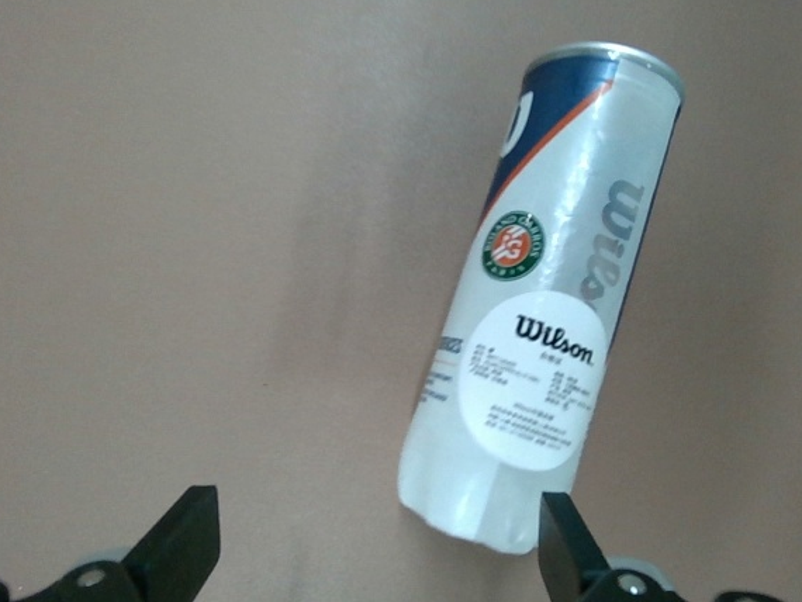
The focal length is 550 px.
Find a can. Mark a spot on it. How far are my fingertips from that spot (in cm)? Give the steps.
Where the fingertips would meet: at (379, 523), depth ≈ 16.4 cm
Can: at (498, 429), depth ≈ 21.3 cm
Forward = object depth - fingertip depth = 21.3 - 16.4 = 4.9 cm
Right of the fingertips ≈ 4.3 cm
Down from the fingertips ≈ -1.8 cm
Total distance = √(forward² + right² + down²) = √(4.9² + 4.3² + (-1.8)²) = 6.8 cm
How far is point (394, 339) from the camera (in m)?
0.286
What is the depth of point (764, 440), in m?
0.289
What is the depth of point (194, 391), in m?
0.280
